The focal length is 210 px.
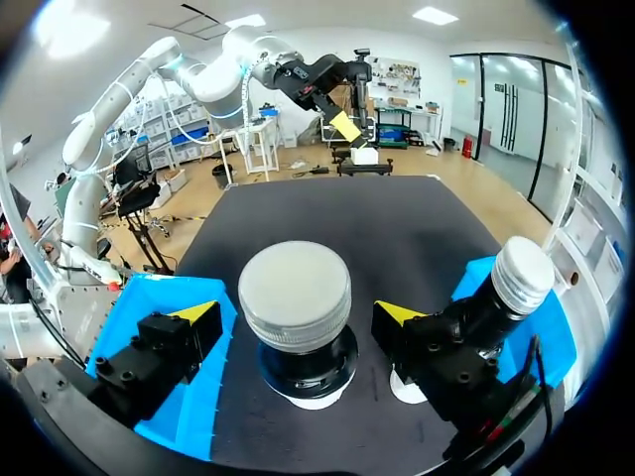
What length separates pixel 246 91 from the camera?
298 mm

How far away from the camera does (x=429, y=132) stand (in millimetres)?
3602

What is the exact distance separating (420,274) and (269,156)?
9.265 feet

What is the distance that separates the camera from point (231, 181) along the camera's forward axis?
86.07 inches

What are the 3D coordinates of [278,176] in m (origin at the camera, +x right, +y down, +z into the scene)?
(-0.355, -0.727, 2.650)

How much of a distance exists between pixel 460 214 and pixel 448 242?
13.7 cm

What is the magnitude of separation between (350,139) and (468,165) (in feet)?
12.53

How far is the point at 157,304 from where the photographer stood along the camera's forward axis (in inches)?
10.33

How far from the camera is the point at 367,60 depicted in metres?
2.94

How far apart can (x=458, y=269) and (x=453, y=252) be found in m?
0.04

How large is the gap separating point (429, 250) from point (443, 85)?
16.214 ft

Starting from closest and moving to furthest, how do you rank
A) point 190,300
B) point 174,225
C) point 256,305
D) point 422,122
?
1. point 256,305
2. point 190,300
3. point 174,225
4. point 422,122

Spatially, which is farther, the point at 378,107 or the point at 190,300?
the point at 378,107

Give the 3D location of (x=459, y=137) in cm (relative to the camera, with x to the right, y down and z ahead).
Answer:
(332.0, -204.2, 327.3)

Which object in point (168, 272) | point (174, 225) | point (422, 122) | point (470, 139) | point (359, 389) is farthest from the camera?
point (422, 122)

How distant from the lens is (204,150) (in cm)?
362.8

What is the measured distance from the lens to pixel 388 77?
3110 millimetres

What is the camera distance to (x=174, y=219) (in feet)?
6.54

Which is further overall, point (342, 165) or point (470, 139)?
point (470, 139)

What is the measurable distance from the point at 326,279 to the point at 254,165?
3049 millimetres

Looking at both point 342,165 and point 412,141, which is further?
point 412,141

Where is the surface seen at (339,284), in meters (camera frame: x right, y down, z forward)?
(0.011, 0.017, 0.065)

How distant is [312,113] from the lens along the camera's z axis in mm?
3577
